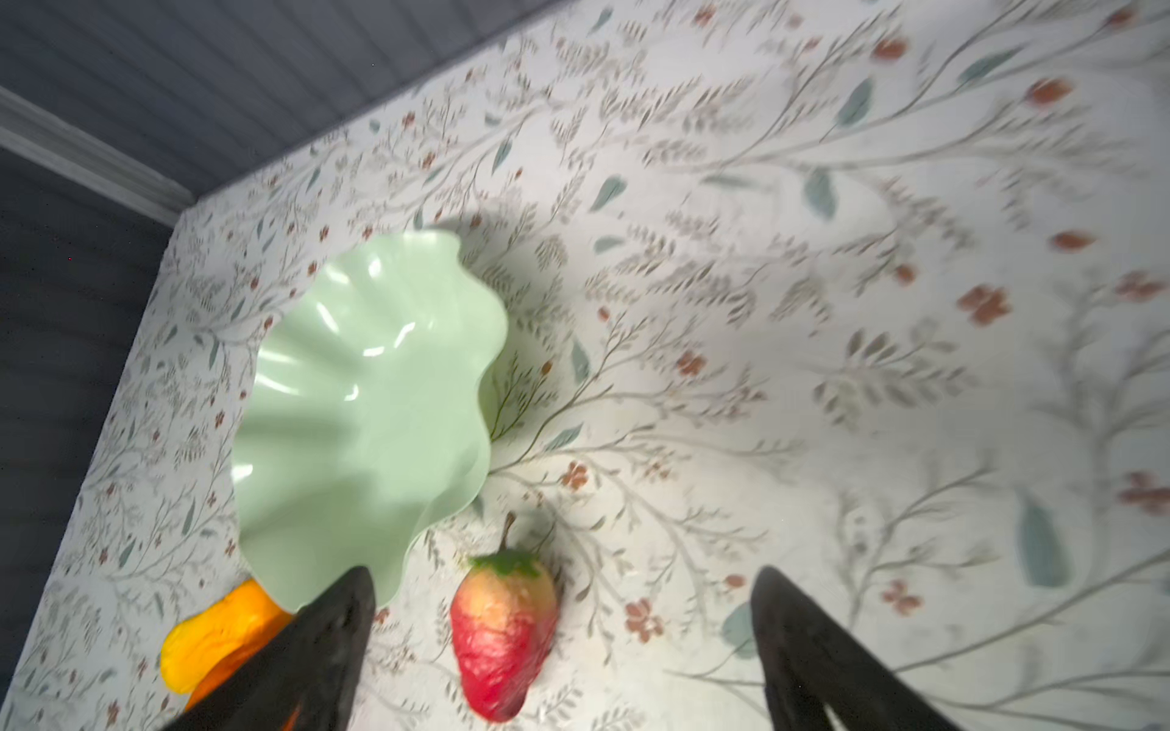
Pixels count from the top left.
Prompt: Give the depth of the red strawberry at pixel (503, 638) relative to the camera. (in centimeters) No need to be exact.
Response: about 19 cm

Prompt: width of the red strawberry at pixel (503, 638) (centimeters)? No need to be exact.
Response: about 5 cm

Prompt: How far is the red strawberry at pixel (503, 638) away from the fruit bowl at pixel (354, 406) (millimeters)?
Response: about 218 mm

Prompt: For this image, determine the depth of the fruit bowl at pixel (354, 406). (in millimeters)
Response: about 330 mm

